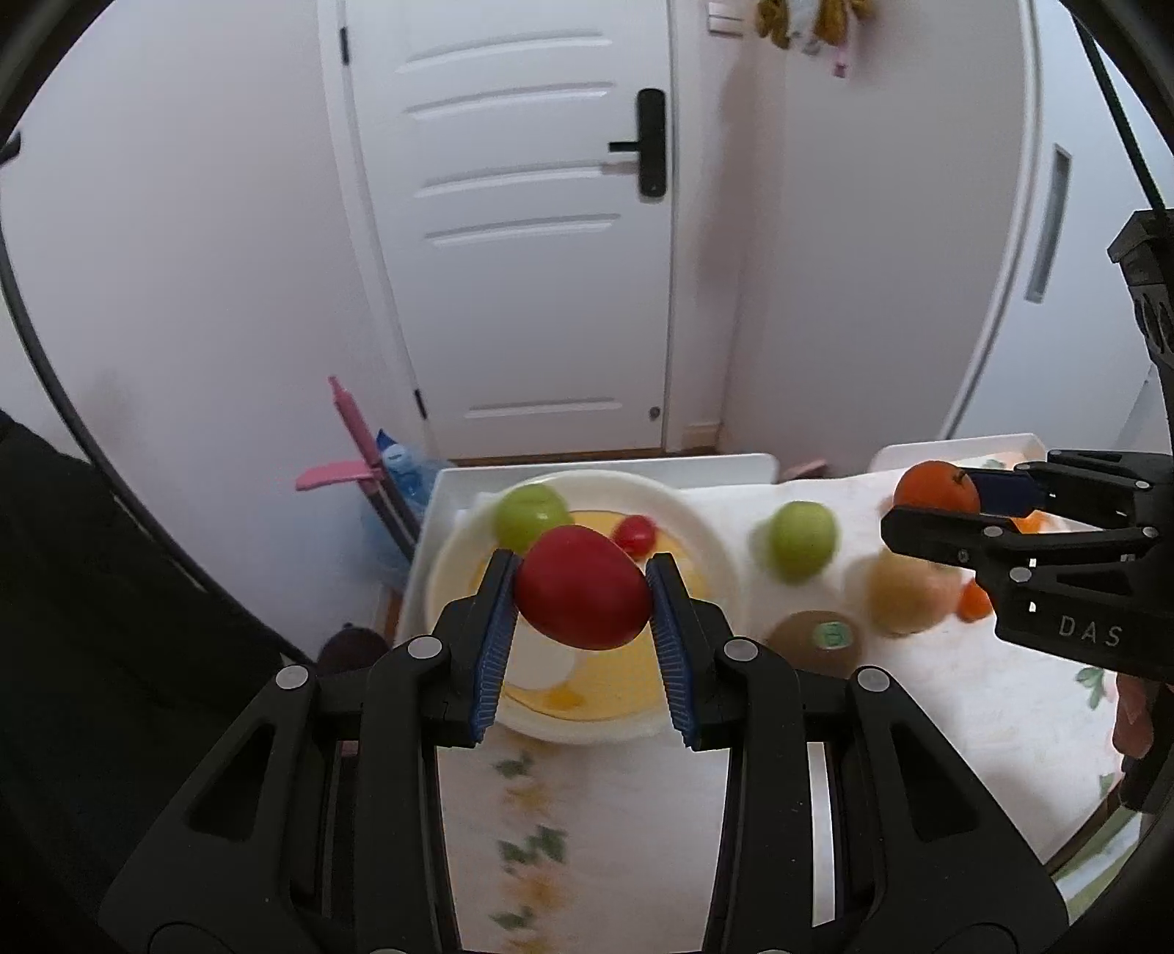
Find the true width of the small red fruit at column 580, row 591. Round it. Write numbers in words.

three centimetres

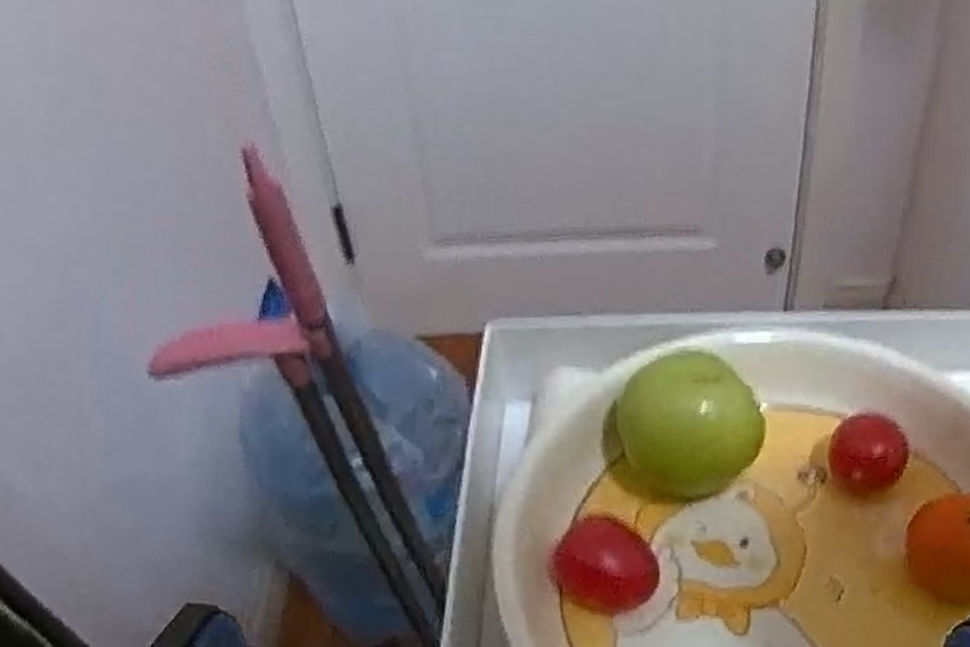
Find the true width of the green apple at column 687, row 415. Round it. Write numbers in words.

five centimetres

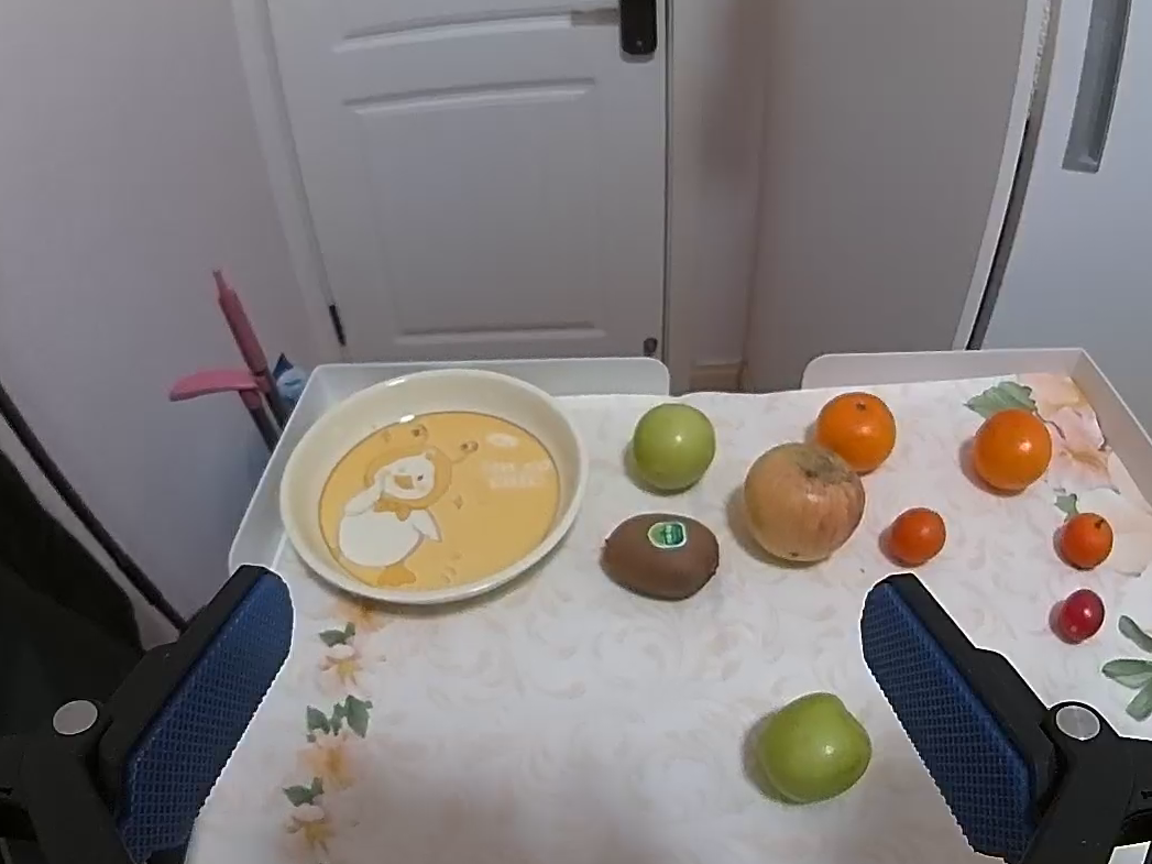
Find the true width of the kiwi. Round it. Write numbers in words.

six centimetres

